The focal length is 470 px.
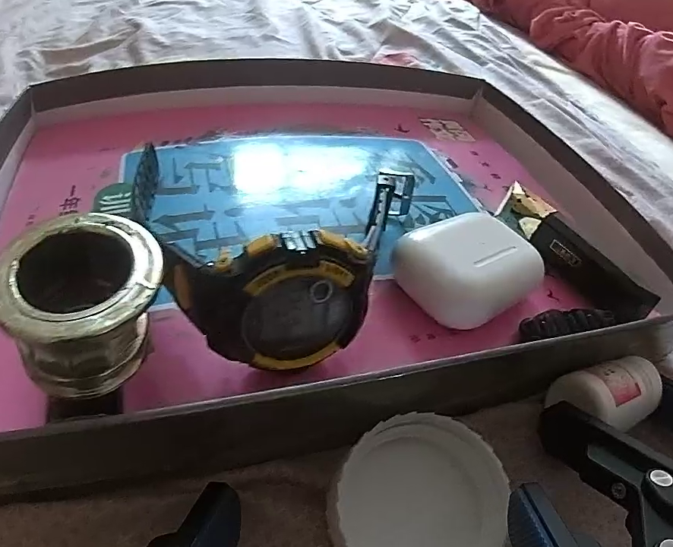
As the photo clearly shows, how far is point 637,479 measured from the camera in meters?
0.099

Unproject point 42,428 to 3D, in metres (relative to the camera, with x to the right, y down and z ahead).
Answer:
(-0.063, 0.029, 0.081)

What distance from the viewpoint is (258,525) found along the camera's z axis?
10.8 centimetres

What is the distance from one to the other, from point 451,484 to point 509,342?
68 millimetres

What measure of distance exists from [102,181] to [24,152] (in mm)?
66

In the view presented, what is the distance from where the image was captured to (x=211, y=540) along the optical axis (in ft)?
0.283

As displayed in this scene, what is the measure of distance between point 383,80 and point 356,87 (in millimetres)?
19

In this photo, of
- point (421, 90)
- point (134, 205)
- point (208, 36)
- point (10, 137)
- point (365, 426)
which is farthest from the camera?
point (208, 36)

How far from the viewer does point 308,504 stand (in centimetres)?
11.5

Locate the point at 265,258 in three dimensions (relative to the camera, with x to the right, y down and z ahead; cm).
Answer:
(-1.7, -0.4, 11.2)

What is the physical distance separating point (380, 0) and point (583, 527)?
2.021ft

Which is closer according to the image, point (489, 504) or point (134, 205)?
point (489, 504)

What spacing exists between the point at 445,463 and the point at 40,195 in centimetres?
20.2

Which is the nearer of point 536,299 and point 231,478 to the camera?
point 231,478

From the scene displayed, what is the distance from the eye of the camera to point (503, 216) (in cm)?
21.2

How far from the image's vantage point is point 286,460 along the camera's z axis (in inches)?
4.76

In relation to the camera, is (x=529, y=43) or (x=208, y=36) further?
(x=529, y=43)

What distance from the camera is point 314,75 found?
28.0 centimetres

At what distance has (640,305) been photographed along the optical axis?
16.7 cm

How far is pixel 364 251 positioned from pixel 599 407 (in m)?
0.088

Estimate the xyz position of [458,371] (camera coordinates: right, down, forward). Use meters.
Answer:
(0.031, 0.024, 0.114)

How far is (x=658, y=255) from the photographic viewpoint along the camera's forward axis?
19.4 centimetres

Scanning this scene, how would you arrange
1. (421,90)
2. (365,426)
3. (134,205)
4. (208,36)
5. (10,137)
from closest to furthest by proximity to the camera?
(365,426), (134,205), (10,137), (421,90), (208,36)
